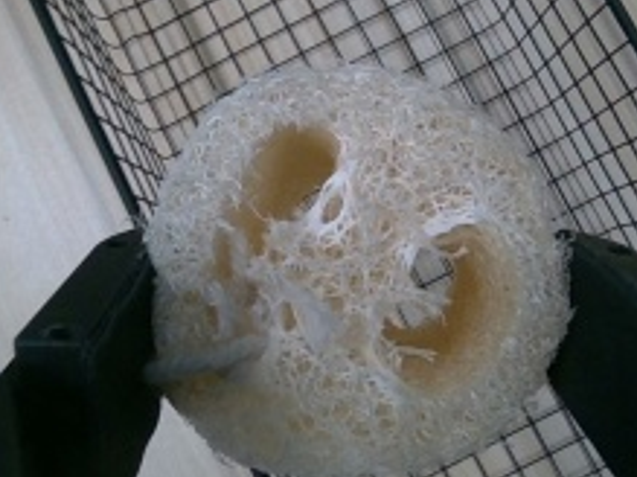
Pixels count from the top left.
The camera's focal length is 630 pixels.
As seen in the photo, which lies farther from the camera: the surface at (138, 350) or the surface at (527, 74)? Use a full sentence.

Seen from the camera, of the surface at (138, 350) and the surface at (527, 74) the further one is the surface at (527, 74).

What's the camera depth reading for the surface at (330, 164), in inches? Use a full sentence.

From the viewpoint of this photo, the surface at (330, 164) is 3.0 inches away.

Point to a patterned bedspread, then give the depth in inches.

I can't find the patterned bedspread in this picture.

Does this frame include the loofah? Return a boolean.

True

